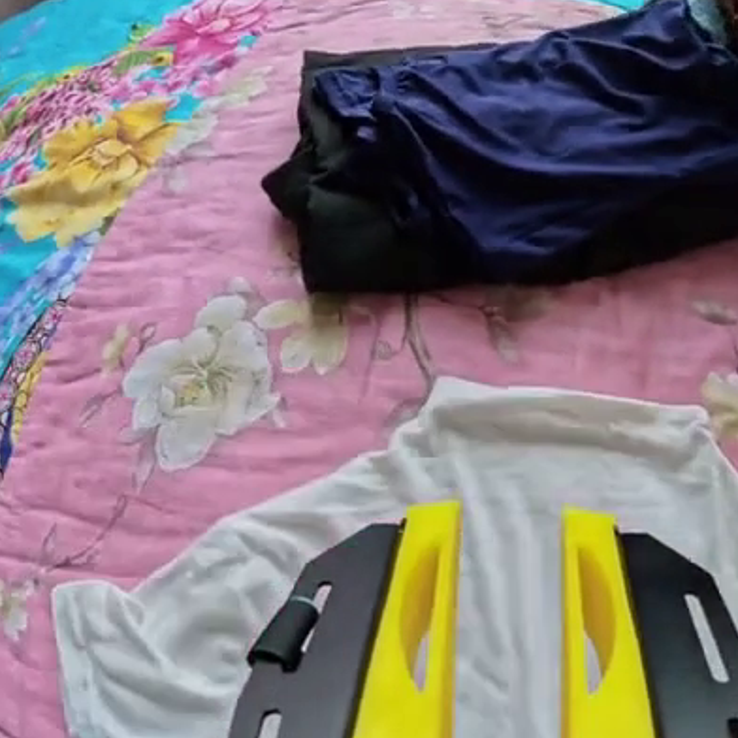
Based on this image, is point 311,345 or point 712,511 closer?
point 712,511

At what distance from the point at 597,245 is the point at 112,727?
379 mm

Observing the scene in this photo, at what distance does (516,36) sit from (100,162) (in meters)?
0.396

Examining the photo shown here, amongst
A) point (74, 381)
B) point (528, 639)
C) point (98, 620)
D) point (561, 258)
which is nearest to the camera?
point (528, 639)

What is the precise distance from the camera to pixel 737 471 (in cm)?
23.5

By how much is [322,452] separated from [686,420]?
7.77 inches

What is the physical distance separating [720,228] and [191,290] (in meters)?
0.348

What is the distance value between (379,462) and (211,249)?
0.648 ft

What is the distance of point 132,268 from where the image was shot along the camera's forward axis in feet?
1.233

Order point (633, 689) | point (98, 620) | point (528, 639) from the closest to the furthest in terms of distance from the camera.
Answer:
point (633, 689) → point (528, 639) → point (98, 620)

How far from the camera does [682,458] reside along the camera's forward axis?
242mm

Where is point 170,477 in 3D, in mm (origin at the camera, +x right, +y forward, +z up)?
(-112, 287, -54)

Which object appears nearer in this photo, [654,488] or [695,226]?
[654,488]

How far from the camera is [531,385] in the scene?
0.282m

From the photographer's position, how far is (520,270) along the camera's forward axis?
29.3 cm

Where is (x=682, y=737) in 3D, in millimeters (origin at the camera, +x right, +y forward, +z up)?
(41, 51, -49)

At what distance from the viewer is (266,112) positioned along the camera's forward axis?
1.484 ft

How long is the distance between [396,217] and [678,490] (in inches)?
8.45

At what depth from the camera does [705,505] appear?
22.8 centimetres

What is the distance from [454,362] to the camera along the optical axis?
293 mm

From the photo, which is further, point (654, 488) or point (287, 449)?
point (287, 449)

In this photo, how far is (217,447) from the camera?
29.0 centimetres

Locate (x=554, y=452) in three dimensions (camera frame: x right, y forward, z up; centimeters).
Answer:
(9.5, 26.0, -4.2)
